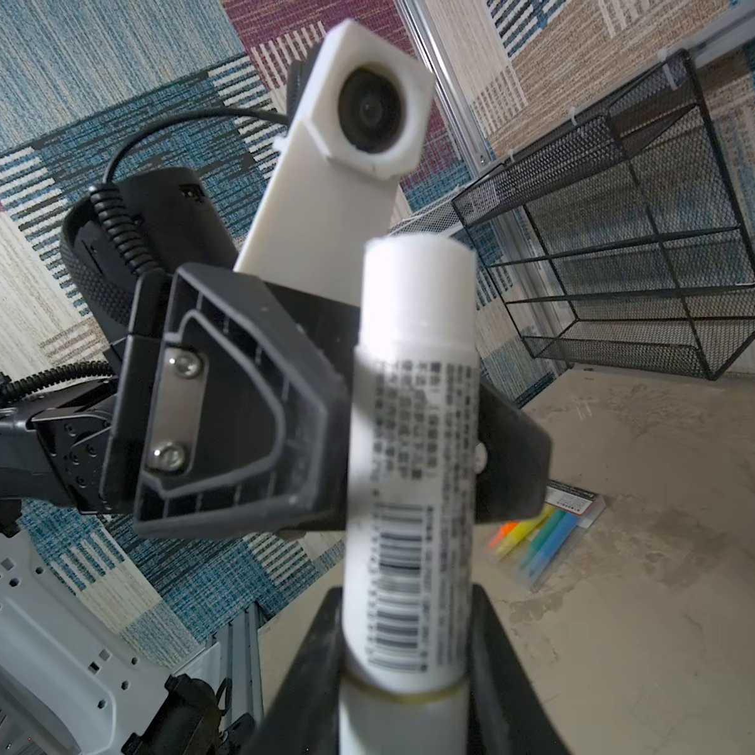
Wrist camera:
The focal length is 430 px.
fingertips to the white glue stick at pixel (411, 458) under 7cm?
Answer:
Yes
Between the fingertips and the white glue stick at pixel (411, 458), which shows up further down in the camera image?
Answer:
The fingertips
